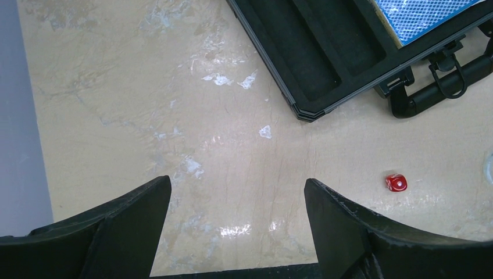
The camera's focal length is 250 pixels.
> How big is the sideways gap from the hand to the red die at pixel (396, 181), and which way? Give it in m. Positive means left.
-0.181
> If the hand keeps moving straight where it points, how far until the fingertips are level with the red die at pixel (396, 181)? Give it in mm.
81
